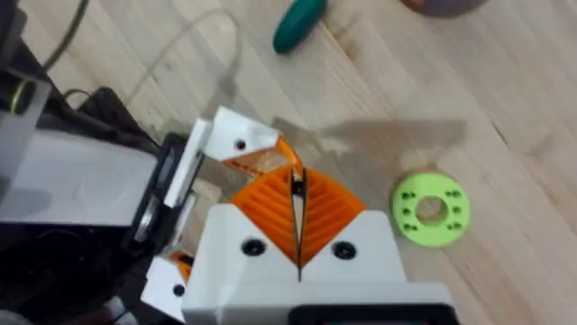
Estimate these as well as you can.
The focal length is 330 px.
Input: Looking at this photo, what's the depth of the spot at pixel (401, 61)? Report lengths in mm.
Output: The depth is 407 mm.
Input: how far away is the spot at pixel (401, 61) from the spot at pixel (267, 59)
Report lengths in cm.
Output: My estimate is 17.0 cm.
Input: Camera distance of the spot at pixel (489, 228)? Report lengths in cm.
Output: Approximately 40.7 cm.
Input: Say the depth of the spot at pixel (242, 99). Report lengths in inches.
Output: I'd estimate 17.5 in.
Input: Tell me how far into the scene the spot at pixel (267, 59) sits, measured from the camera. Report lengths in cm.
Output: 43.3 cm.
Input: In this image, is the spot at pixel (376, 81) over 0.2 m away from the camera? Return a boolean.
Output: true
